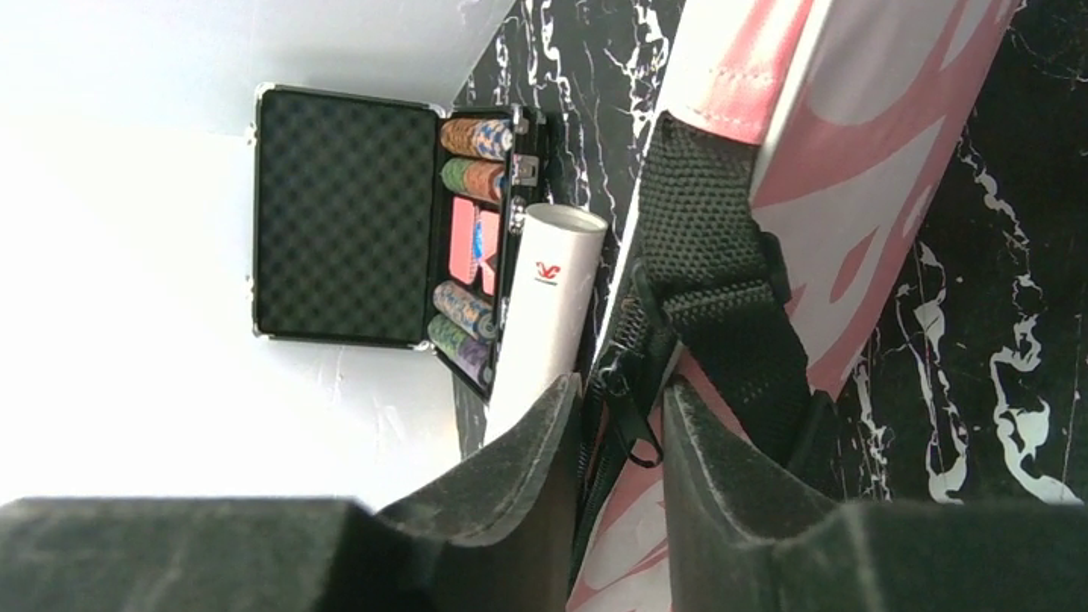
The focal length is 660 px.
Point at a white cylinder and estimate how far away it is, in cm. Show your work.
Location: (562, 237)
Edge pixels: (505, 319), (580, 337)
Size in pixels = √((580 − 505)² + (337 − 319)²) = 77 px
Real size ≈ 6.4 cm
Depth = focal length × real size / size in pixels = 660 × 6.4 / 77 = 54.9 cm
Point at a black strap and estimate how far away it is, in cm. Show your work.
Location: (714, 277)
Edge pixels: (654, 305), (783, 274)
Size in pixels = √((783 − 654)² + (305 − 274)²) = 133 px
Real size ≈ 2.7 cm
Depth = focal length × real size / size in pixels = 660 × 2.7 / 133 = 13.4 cm
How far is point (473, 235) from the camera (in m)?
0.72
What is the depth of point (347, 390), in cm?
84.8
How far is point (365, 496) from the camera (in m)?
0.83
